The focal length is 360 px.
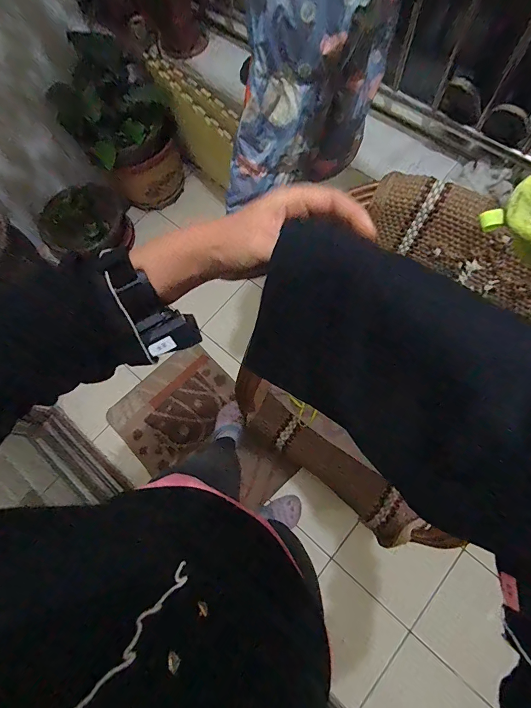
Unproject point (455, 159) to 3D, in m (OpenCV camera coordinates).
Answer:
(0.522, -0.533, 1.001)

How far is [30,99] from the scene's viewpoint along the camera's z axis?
1151 millimetres

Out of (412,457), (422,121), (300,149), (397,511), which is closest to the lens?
(412,457)

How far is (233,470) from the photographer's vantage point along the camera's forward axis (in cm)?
123.7

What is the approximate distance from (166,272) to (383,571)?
1.363 metres

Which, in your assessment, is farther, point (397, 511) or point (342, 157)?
point (397, 511)

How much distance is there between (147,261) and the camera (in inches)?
11.88

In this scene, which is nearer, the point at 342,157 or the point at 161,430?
the point at 342,157

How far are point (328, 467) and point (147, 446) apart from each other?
2.177 ft

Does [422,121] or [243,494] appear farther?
[243,494]

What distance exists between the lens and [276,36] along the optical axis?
0.322 metres

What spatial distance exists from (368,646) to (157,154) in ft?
5.911

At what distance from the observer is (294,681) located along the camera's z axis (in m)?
0.391

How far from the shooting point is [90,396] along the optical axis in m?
1.356

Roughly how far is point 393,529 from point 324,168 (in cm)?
75.9

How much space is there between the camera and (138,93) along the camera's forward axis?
1.164m

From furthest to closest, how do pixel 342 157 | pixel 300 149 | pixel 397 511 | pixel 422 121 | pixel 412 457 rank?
pixel 422 121
pixel 397 511
pixel 342 157
pixel 300 149
pixel 412 457

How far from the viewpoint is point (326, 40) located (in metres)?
0.332

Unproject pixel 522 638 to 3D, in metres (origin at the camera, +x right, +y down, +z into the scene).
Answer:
(0.173, 0.192, 0.246)

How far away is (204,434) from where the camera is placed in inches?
52.59

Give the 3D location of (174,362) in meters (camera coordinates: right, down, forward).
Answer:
(-0.350, 0.033, 1.403)

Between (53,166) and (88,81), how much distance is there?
0.328 metres

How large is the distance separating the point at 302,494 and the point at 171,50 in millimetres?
1510
